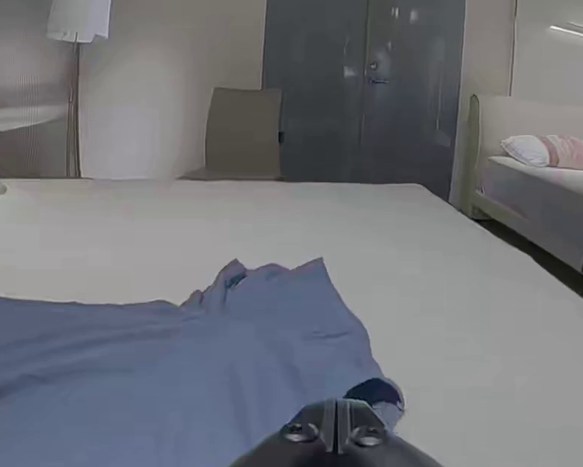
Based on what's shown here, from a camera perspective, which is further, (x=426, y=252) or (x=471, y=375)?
(x=426, y=252)

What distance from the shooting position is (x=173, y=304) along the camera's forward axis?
570 millimetres

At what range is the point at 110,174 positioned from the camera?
115.19 inches

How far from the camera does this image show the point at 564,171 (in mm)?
2170

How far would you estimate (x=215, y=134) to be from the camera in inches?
81.80

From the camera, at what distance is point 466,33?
268.4cm

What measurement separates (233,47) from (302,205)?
6.684 ft

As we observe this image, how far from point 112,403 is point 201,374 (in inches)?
3.76

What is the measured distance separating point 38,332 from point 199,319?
20.8cm

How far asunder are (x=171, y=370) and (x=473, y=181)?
9.463ft

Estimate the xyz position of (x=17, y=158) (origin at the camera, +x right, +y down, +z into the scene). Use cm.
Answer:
(-156.1, -40.1, 206.0)

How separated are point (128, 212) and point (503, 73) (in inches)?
114.39

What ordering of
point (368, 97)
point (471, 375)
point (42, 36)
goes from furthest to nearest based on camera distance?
point (368, 97) → point (42, 36) → point (471, 375)

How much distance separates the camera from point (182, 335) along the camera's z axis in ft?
1.592

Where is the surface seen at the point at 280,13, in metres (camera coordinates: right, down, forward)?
(-0.113, -1.504, 2.653)

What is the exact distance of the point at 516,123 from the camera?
2.657 metres

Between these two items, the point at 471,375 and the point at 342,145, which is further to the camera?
the point at 342,145

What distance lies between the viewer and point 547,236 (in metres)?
1.909

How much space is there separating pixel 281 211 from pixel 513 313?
645 millimetres

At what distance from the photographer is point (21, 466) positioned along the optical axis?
0.274 meters

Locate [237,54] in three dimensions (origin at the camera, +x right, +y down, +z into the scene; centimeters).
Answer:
(-39.3, -121.9, 272.5)

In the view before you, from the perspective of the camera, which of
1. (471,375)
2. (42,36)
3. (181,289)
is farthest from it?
(42,36)
